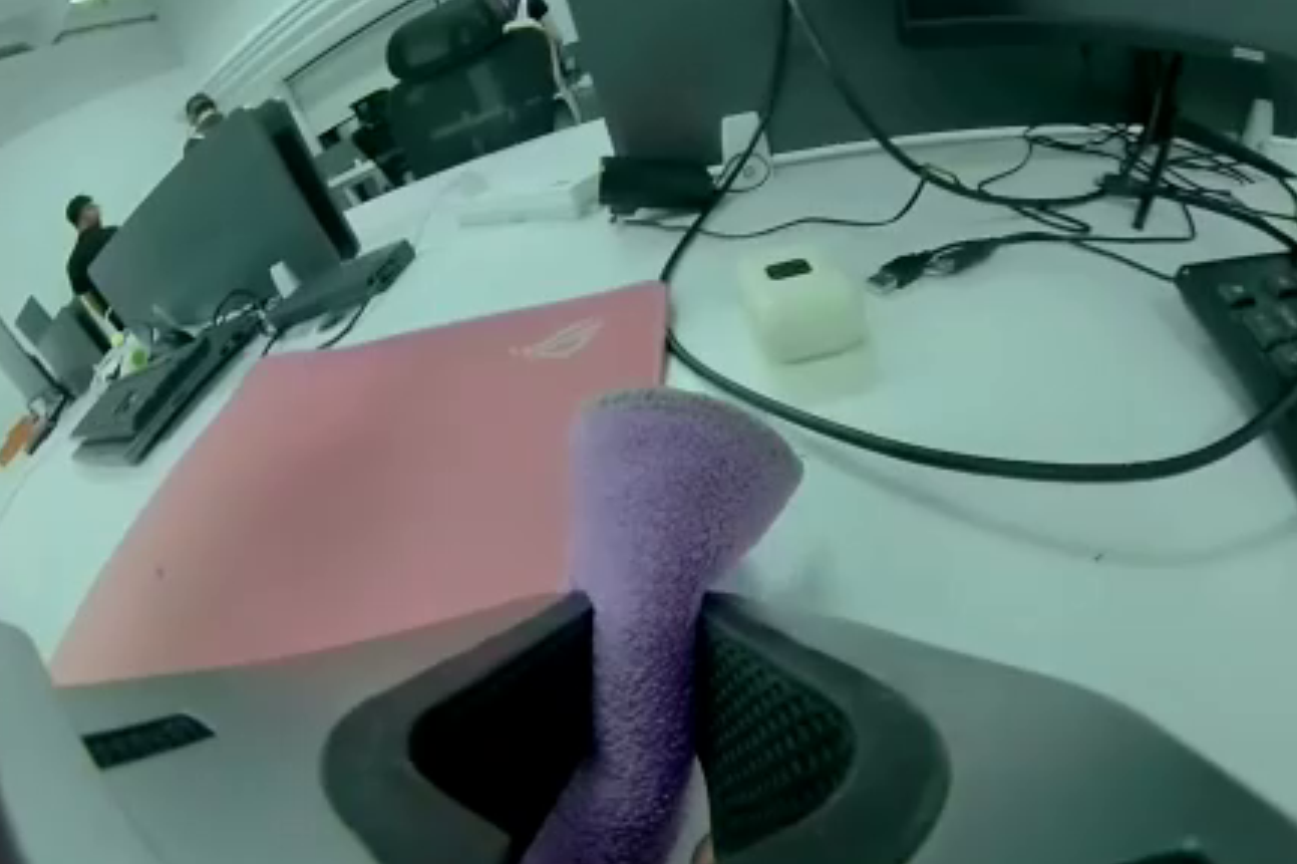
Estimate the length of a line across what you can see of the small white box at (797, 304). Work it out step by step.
True span ≈ 5.1 cm
Edge pixels: (748, 316), (863, 290)
Apparent span = √((863 − 748)² + (316 − 290)²) = 118 px
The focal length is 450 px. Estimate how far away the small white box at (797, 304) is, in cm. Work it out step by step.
Depth = focal length × true span / apparent span = 450 × 5.1 / 118 = 19.4 cm
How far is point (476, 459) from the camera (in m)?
0.20
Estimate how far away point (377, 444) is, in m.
0.24
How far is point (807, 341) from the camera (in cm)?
19.0
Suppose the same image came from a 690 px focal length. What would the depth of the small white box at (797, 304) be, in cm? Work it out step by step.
Depth = focal length × true span / apparent span = 690 × 5.1 / 118 = 29.8 cm
